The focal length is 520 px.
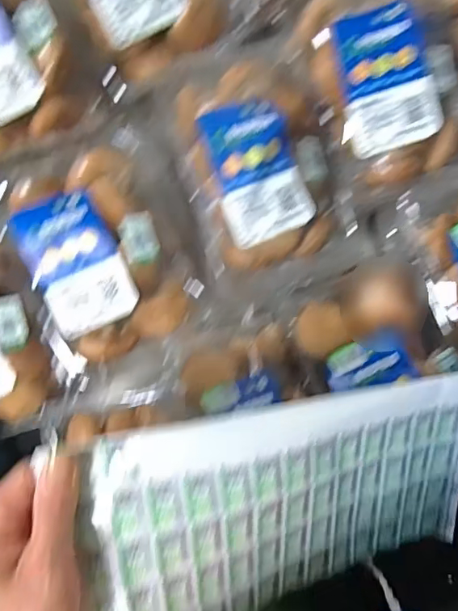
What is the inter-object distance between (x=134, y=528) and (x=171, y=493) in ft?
0.091

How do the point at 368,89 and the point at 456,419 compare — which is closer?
the point at 456,419

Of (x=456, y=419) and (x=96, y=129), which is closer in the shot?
(x=456, y=419)

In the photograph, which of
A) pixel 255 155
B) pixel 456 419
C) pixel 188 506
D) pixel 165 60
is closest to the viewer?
pixel 188 506

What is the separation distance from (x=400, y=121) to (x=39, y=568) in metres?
0.386

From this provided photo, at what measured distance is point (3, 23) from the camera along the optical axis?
1.359ft

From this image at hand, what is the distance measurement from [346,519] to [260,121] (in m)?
0.287

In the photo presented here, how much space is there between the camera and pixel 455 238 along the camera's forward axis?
41.4cm

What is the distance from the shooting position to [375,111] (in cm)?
41.1

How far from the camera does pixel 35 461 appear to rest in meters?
0.276

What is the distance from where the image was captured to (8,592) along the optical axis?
251mm

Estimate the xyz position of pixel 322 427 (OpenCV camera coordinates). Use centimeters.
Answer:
(5.7, 7.4, 30.9)

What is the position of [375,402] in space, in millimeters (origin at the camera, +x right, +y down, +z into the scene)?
(92, 61, 323)

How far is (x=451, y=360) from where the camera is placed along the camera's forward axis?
385 millimetres

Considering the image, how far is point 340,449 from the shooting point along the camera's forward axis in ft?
1.054

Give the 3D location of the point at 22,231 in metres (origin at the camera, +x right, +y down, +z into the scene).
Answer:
(-0.153, -0.054, 0.399)

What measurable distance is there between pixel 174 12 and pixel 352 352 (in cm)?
29.7

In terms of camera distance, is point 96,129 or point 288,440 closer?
point 288,440

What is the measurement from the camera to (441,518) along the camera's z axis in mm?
379

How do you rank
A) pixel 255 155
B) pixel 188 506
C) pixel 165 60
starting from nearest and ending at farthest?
pixel 188 506 < pixel 255 155 < pixel 165 60

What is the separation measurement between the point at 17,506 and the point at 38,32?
1.135 ft

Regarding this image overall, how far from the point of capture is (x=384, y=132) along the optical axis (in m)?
0.412

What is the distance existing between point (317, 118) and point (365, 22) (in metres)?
0.073
